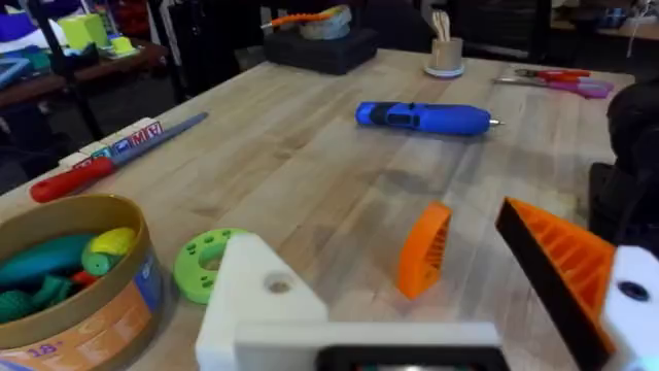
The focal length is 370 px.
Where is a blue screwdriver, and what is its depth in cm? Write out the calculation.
Pixel: (422, 117)
Edges: (354, 116), (497, 121)
Span in pixels = √((497 - 354)² + (121 - 116)²) = 143 px
Actual span ≈ 23.0 cm
Depth = focal length × actual span / span in pixels = 370 × 23.0 / 143 = 59.5 cm
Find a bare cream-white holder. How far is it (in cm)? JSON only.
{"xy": [256, 299], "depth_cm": 15.4}
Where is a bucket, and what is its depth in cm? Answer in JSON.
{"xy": [123, 308], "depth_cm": 27.9}
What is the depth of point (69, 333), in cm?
25.4
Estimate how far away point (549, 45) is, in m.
1.55
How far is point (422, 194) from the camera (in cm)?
47.1
